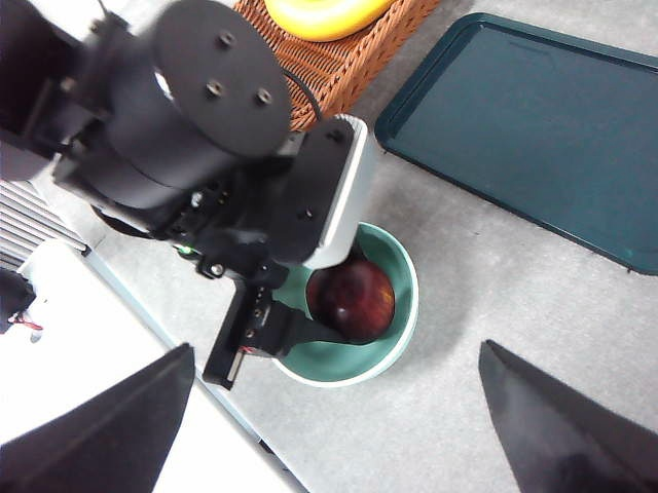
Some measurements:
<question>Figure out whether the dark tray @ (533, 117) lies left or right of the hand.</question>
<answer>Right.</answer>
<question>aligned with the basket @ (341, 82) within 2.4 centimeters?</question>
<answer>No.</answer>
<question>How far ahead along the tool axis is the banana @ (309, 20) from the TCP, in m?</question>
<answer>0.408 meters.</answer>
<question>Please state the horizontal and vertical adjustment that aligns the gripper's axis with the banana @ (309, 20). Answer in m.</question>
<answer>0.027 meters left, 0.113 meters up.</answer>
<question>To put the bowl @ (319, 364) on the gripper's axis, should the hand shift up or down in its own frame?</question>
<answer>Down.</answer>
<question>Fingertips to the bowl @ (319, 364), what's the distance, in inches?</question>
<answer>8.6 inches.</answer>
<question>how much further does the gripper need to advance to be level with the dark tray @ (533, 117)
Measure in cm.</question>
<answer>29.0 centimeters.</answer>
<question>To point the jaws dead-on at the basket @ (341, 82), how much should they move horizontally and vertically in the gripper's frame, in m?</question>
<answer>0.004 meters right, 0.058 meters up.</answer>
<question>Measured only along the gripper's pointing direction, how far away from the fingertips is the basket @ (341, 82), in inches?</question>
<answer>12.4 inches.</answer>
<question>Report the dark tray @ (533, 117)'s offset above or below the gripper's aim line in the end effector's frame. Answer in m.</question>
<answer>0.032 meters up.</answer>
